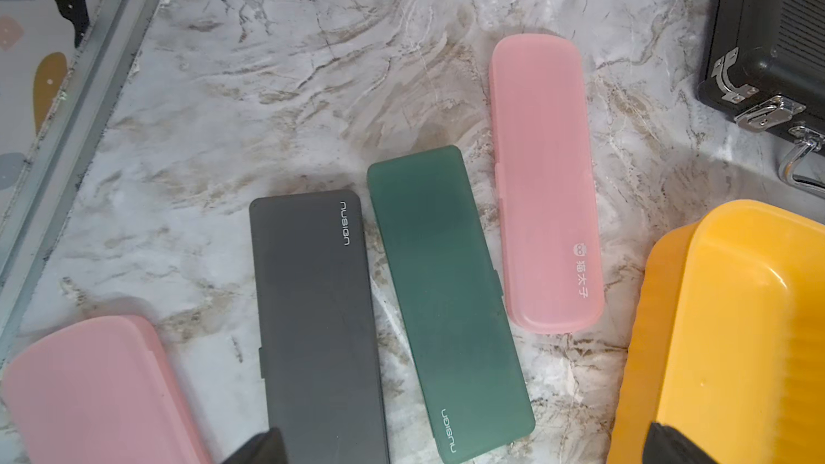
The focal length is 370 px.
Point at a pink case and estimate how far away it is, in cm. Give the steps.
Location: (546, 189)
Edge pixels: (533, 34), (557, 333)
Size in pixels = √((557 − 533)² + (333 − 34)²) = 300 px
Physical size ≈ 21.6 cm
Distance = focal length × physical size / size in pixels = 370 × 21.6 / 300 = 26.6 cm
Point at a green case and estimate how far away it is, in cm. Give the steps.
Location: (447, 281)
Edge pixels: (403, 317), (501, 291)
Size in pixels = √((501 − 403)² + (317 − 291)²) = 101 px
Physical size ≈ 7.0 cm
Distance = focal length × physical size / size in pixels = 370 × 7.0 / 101 = 25.6 cm
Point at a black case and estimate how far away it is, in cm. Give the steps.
Location: (318, 354)
Edge pixels: (261, 368), (378, 355)
Size in pixels = √((378 − 261)² + (368 − 355)²) = 118 px
Physical size ≈ 7.0 cm
Distance = focal length × physical size / size in pixels = 370 × 7.0 / 118 = 21.9 cm
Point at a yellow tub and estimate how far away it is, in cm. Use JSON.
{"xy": [759, 347], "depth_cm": 31.5}
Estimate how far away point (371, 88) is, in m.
0.28
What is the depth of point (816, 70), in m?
0.28
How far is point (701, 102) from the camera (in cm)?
33.4
